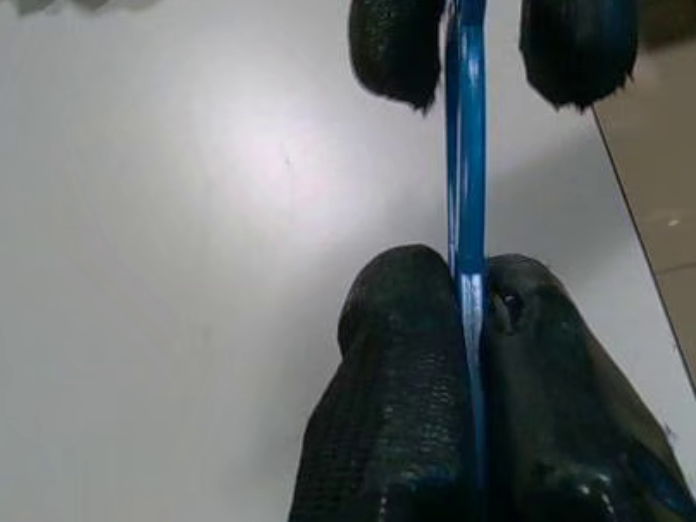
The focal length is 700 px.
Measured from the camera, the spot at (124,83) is 47.4 centimeters away.
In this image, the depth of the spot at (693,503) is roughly 6.0 centimeters.
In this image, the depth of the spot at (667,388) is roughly 24.8 centimeters.
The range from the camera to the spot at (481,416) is 7.4 centimeters.
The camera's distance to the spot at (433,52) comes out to 10.7 centimeters.
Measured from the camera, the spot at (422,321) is 7.3 centimeters away.
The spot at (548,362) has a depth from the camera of 6.8 centimeters.
